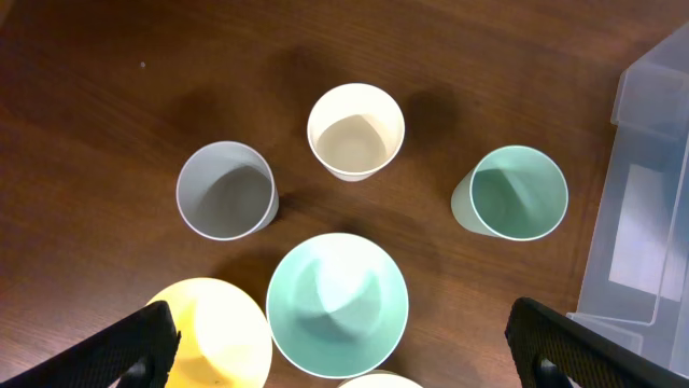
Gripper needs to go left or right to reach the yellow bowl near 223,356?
Left.
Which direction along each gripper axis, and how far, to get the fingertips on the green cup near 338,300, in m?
Left 0.006 m, then down 0.169 m, then forward 0.189 m.
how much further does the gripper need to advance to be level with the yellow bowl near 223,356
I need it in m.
0.159 m.
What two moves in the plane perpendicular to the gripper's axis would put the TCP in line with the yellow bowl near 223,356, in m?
Left 0.116 m, then down 0.211 m.
